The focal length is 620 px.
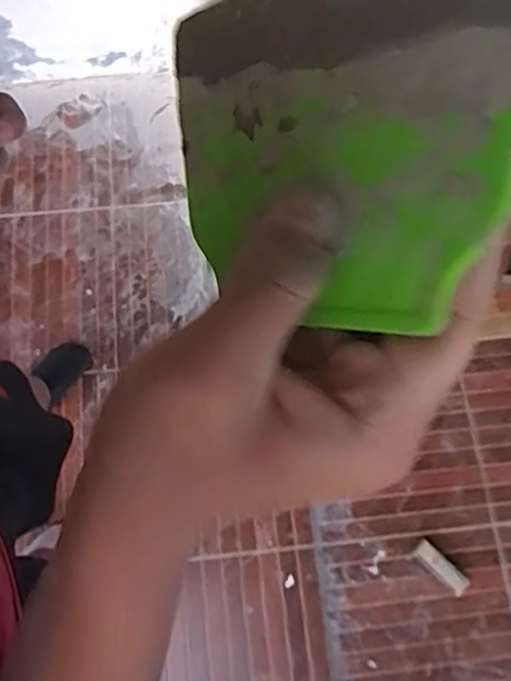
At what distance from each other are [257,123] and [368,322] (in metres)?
0.070

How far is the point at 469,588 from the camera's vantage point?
4.570 feet

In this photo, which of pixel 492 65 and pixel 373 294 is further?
pixel 373 294

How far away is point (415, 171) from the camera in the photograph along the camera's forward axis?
151 mm

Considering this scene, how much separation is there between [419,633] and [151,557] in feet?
4.459

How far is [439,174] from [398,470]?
0.243 ft

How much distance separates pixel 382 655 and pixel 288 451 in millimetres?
1397

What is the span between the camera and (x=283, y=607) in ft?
4.548

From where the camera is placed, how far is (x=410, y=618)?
4.602ft

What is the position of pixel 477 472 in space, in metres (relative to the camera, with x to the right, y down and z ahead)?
(0.477, 0.268, 1.450)

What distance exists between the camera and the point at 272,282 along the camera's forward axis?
5.87 inches

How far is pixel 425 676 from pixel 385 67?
1.466 meters

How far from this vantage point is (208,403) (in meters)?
0.148

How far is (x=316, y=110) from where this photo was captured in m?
0.168

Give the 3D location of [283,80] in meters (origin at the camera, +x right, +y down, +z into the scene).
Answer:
(0.009, -0.078, 0.175)

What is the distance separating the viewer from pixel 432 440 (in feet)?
4.925

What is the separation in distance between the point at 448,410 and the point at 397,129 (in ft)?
4.646

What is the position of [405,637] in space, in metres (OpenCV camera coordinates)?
(0.296, 0.575, 1.400)

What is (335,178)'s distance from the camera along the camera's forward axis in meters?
0.165
